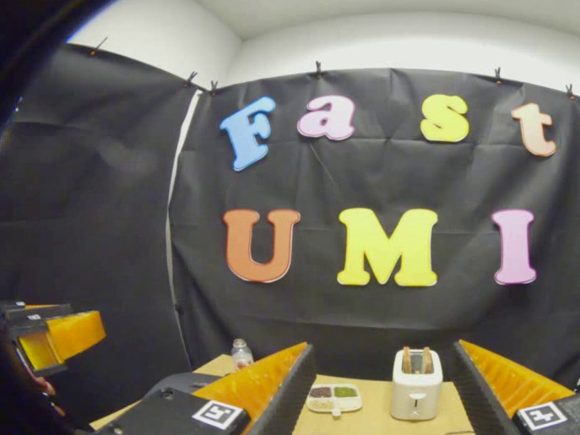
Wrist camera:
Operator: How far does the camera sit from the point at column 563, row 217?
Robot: 65.1 cm from the camera.
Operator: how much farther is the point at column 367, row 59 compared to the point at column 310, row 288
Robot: Looks like 19.6 cm.
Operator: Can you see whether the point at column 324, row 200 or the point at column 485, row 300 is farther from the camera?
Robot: The point at column 324, row 200 is further.
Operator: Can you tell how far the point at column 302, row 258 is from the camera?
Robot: 101.2 cm from the camera.
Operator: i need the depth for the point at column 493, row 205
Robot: Close to 79.3 cm.
